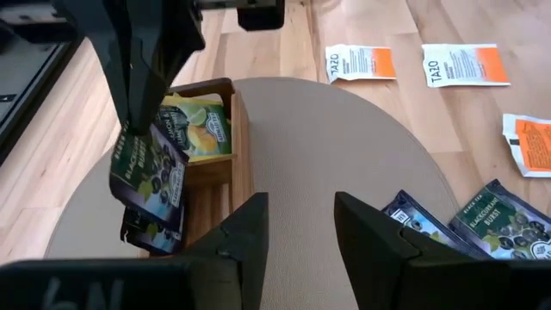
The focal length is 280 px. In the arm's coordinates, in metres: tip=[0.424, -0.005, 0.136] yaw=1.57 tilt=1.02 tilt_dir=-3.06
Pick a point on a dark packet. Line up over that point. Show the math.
Dark packet: pixel (148, 159)
Where the gripper would land: (316, 288)
Gap right in the image ≈ -0.092 m
Gap up in the image ≈ 0.050 m
Image right, in the arm's axes = (cos(yaw), sin(yaw)) = (cos(1.57), sin(1.57)) = (0.001, 1.000)
Image up, in the arm's axes = (-sin(yaw), cos(yaw)) = (-1.000, 0.001)
Move = gap right × image right + gap up × image up = -0.092 × (0.001, 1.000) + 0.050 × (-1.000, 0.001) = (-0.050, -0.092) m
Target = tip + move = (0.424, -0.005) + (-0.050, -0.092) = (0.374, -0.097) m
Length of the move = √((-0.050)² + (-0.092)²) = 0.105 m
Lined up before the move (within 0.02 m)? 0.105 ≥ 0.02, so no
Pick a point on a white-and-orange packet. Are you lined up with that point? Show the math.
White-and-orange packet: pixel (355, 61)
Where the gripper would land: (316, 288)
Gap right in the image ≈ 0.070 m
Gap up in the image ≈ 0.254 m
Image right, in the arm's axes = (cos(yaw), sin(yaw)) = (cos(1.57), sin(1.57)) = (0.001, 1.000)
Image up, in the arm's axes = (-sin(yaw), cos(yaw)) = (-1.000, 0.001)
Move = gap right × image right + gap up × image up = 0.070 × (0.001, 1.000) + 0.254 × (-1.000, 0.001) = (-0.254, 0.070) m
Target = tip + move = (0.424, -0.005) + (-0.254, 0.070) = (0.170, 0.065) m
Length of the move = √((-0.254)² + 0.070²) = 0.263 m
Lined up (within 0.02 m)? 0.263 ≥ 0.02, so no
